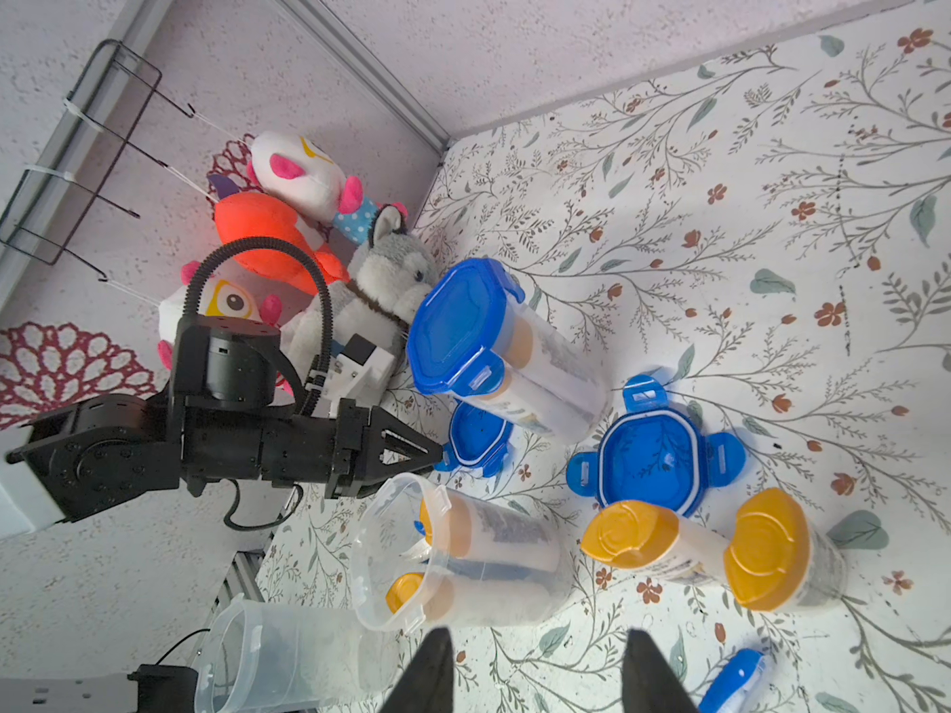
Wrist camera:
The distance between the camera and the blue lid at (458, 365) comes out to 26.9 cm.
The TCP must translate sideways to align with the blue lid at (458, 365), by 4.9 cm left.
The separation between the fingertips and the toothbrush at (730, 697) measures 20.4 cm.
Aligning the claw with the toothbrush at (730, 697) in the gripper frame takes 10.1 cm right and 15.3 cm down.
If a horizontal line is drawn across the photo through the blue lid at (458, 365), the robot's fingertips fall below it.
